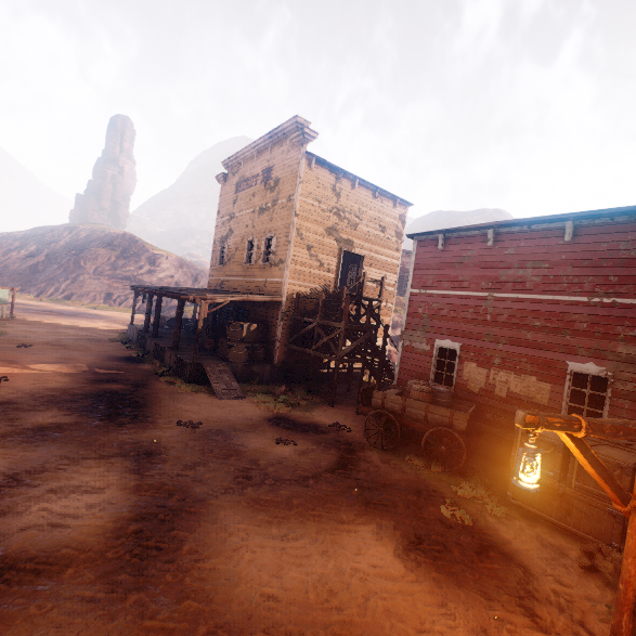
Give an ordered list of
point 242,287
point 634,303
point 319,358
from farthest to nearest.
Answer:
point 242,287, point 319,358, point 634,303

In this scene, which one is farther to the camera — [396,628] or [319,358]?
[319,358]

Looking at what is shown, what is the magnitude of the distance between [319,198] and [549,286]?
11.3 metres

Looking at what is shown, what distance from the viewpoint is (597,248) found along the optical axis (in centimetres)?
868

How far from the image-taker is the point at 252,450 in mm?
8960

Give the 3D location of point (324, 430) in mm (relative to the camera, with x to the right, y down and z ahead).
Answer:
(213, 3608, 11151)

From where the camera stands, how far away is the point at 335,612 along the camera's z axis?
4419 mm

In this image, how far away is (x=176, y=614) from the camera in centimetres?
413

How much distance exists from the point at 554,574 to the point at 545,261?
24.5ft

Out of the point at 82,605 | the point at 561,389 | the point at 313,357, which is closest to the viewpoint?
the point at 82,605

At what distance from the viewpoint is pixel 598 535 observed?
6.56 m

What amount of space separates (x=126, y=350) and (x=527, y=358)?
19818mm

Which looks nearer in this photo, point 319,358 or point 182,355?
point 182,355

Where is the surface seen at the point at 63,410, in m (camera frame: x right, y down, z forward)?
(-7.20, 2.60, 10.00)

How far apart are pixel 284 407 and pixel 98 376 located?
758 centimetres

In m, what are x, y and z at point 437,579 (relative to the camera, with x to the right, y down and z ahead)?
(1.81, 3.95, 5.23)

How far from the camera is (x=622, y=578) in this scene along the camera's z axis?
355 centimetres

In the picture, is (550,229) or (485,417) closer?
(550,229)

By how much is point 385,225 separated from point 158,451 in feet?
54.7

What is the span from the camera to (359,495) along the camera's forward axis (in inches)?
291

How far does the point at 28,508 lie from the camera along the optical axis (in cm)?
568

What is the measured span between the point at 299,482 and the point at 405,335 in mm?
7308

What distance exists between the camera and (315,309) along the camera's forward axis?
17.8 metres
